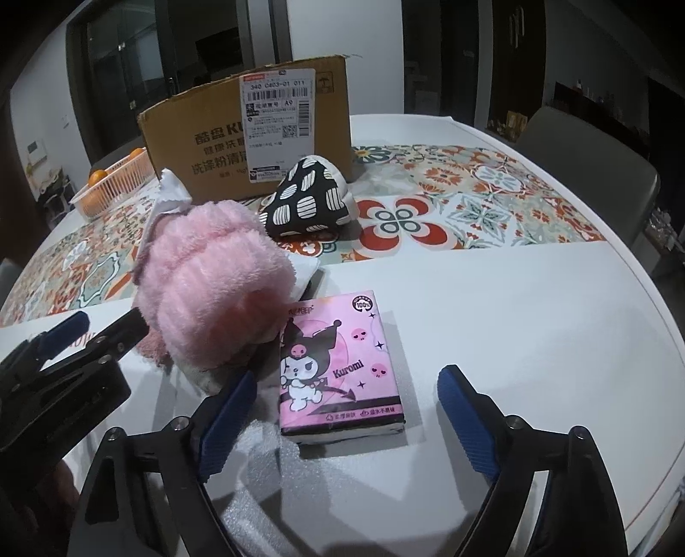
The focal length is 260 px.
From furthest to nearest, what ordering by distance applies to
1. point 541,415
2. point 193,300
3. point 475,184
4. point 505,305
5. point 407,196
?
1. point 475,184
2. point 407,196
3. point 505,305
4. point 541,415
5. point 193,300

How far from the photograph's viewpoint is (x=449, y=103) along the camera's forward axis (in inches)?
95.63

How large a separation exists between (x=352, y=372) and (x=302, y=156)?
0.770 ft

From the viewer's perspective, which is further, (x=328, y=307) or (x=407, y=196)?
(x=407, y=196)

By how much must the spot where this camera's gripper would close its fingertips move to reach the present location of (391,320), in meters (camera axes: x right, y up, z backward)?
(0.026, 0.021, -0.031)

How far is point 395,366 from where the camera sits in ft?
0.46

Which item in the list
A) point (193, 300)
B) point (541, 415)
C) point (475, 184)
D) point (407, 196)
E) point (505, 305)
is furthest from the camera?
point (475, 184)

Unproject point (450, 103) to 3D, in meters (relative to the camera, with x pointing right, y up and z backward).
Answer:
(1.268, 2.341, -2.415)

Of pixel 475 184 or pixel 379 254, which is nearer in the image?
pixel 379 254

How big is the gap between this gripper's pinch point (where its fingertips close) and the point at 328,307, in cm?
3.2

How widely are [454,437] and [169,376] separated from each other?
0.568 feet

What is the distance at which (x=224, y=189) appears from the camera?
26.4 cm

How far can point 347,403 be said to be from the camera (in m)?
0.10

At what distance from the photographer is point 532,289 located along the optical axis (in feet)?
0.55

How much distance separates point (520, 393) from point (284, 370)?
5.11 inches

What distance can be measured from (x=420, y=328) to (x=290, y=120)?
22.8 centimetres

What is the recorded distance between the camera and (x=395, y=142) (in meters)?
0.40

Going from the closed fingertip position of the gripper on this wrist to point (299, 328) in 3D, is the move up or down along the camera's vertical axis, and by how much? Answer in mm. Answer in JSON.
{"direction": "up", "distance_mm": 20}

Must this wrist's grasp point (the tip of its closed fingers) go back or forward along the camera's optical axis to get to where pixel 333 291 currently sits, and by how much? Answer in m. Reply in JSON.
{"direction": "forward", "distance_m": 0.049}

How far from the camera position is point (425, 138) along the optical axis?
41.9cm

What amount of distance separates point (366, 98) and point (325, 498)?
1.57m

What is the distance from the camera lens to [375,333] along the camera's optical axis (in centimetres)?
12.3

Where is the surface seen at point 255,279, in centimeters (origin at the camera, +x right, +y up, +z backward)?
(-3.6, 0.6, -10.0)

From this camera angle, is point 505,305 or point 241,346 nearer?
point 241,346

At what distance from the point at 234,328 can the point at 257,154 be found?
8.54 inches

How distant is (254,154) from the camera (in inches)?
9.41

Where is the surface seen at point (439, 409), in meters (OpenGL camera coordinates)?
(0.048, -0.059, -0.121)
